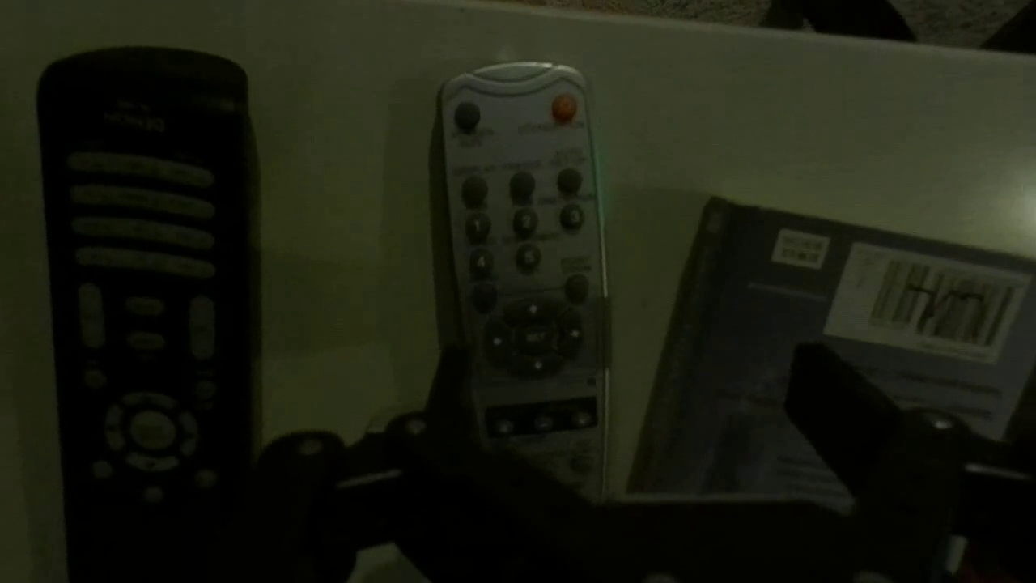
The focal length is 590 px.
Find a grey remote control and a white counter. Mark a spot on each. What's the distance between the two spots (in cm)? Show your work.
Grey remote control: at (531, 280), depth ≈ 16.6 cm
White counter: at (348, 243), depth ≈ 17.4 cm
Difference in the image plane ≈ 5.4 cm
Depth difference = 17.4 - 16.6 = 0.8 cm
Distance = sqrt(difference in the image plane^2 + depth difference^2) = sqrt(5.4^2 + 0.8^2) = 5.5 cm
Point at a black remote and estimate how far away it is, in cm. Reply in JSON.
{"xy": [154, 308], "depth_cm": 15.9}
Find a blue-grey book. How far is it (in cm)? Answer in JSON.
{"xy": [777, 315], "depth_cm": 16.9}
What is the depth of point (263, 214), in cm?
17.0
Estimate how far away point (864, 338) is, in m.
0.173
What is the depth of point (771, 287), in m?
0.167
